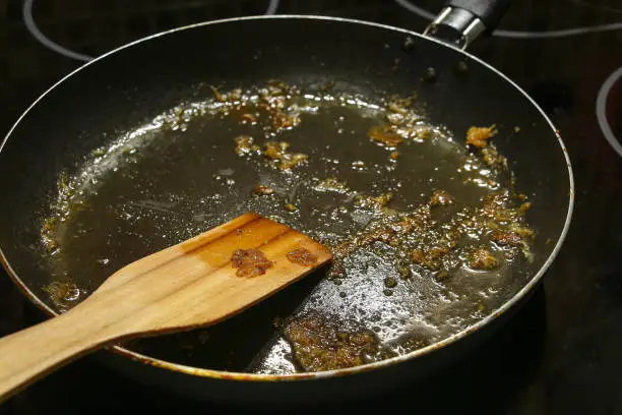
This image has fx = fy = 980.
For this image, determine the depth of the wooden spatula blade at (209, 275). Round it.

About 0.40 meters.

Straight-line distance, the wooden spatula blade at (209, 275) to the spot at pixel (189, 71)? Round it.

That's roughly 0.16 meters.

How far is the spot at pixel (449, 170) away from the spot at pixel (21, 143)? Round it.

About 0.20 meters.

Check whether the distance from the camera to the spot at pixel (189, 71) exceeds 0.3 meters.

yes

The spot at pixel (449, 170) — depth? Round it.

The spot at pixel (449, 170) sits about 0.48 meters away.

